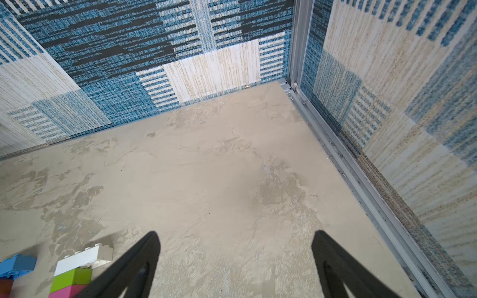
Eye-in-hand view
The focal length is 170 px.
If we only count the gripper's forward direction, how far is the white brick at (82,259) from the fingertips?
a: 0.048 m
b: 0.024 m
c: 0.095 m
c
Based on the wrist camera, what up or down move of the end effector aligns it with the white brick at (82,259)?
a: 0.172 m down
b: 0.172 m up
a
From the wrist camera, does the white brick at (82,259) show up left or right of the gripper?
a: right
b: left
b
